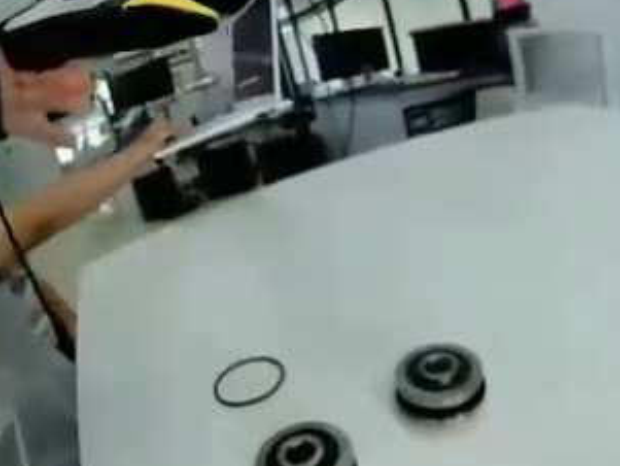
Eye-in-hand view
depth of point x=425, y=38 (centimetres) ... 339
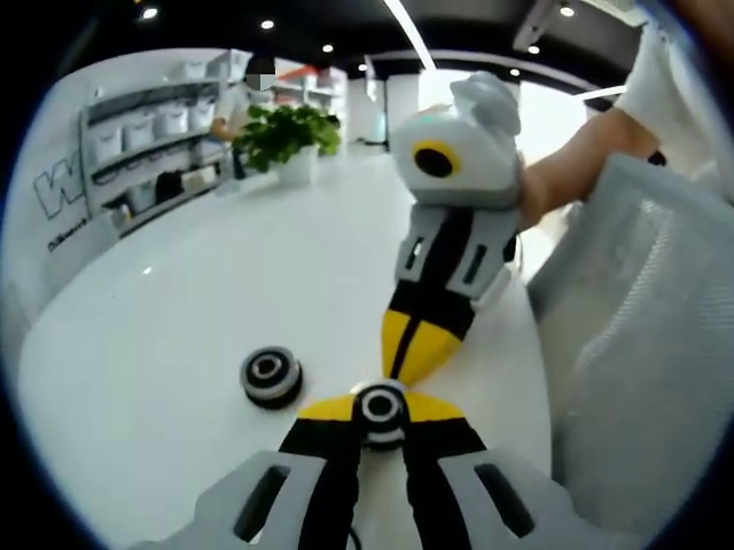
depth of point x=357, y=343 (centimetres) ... 18
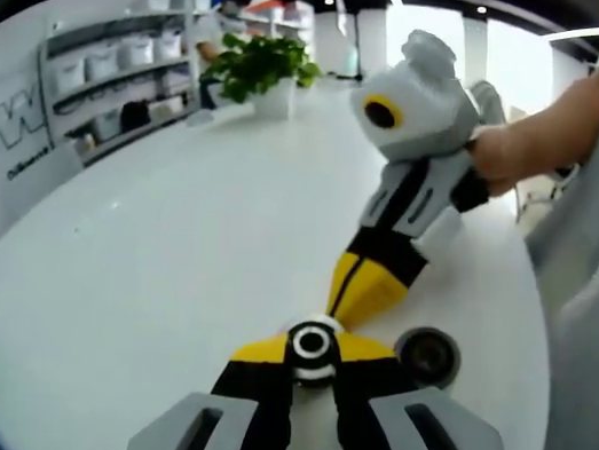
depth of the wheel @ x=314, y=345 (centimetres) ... 12
